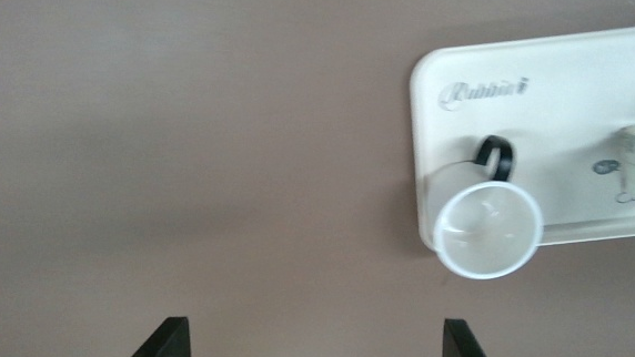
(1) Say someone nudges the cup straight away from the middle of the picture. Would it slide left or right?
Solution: right
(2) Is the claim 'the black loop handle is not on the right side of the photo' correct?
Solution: no
